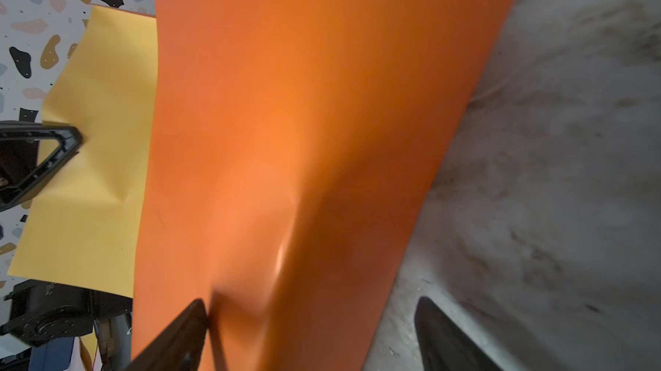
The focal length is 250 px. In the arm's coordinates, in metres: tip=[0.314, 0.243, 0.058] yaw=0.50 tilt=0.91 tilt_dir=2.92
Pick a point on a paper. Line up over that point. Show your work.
Paper: at (79, 236)
Spot straight below the gripper: (313, 311)
Offset right in the picture: about -0.238 m
Offset up in the picture: about 0.004 m
Picture right, in the arm's axes = (cos(yaw), sin(yaw)) = (cos(0.50), sin(0.50)) = (0.878, 0.479)
Picture up, in the arm's axes = (-sin(yaw), cos(yaw)) = (-0.479, 0.878)
Move = offset right * picture right + offset up * picture up = -0.238 * (0.878, 0.479) + 0.004 * (-0.479, 0.878) = (-0.211, -0.110) m
Target = tip + move = (0.314, 0.243) + (-0.211, -0.110) = (0.103, 0.133) m
Length of the move = sqrt((-0.211)^2 + (-0.110)^2) = 0.238 m
Lined up before the move (within 0.02 m)? 0.238 >= 0.02, so no
